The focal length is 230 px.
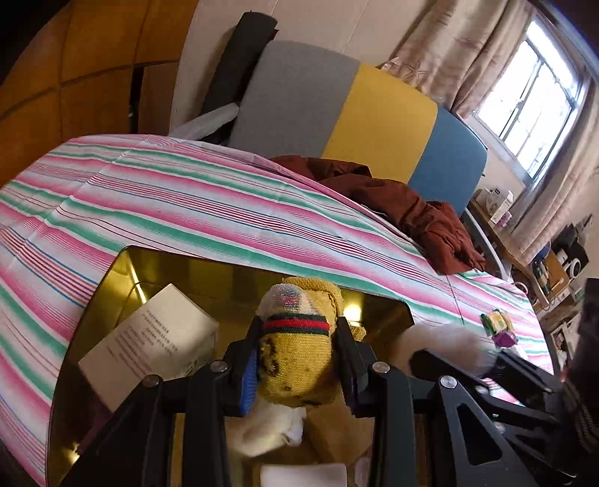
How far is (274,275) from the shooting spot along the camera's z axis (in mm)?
190

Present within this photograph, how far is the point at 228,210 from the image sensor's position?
0.299 meters

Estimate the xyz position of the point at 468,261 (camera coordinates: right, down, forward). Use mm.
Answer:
(390, -3, 420)

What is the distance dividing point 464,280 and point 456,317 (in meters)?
0.144

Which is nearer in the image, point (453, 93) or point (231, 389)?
point (231, 389)

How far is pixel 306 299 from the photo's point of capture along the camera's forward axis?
0.100 meters

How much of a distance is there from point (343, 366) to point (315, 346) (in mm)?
14

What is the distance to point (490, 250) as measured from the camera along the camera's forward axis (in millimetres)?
714

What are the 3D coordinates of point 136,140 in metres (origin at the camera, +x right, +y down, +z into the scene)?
(-0.358, -0.271, 0.362)

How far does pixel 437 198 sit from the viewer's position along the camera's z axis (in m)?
0.881

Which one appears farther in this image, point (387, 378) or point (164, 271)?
point (164, 271)

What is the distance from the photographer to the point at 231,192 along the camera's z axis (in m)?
0.327

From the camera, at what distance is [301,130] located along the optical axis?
0.777 meters

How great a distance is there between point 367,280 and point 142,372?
26.0cm

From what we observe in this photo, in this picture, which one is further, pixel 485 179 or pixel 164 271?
pixel 485 179

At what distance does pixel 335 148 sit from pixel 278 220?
0.646 metres

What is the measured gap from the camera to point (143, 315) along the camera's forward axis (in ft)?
0.417

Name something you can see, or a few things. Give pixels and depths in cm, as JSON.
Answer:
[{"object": "brown garment", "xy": [411, 210], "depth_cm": 40.0}, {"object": "open gold tin", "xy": [123, 262], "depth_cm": 15.8}, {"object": "white box", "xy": [149, 345], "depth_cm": 11.6}]
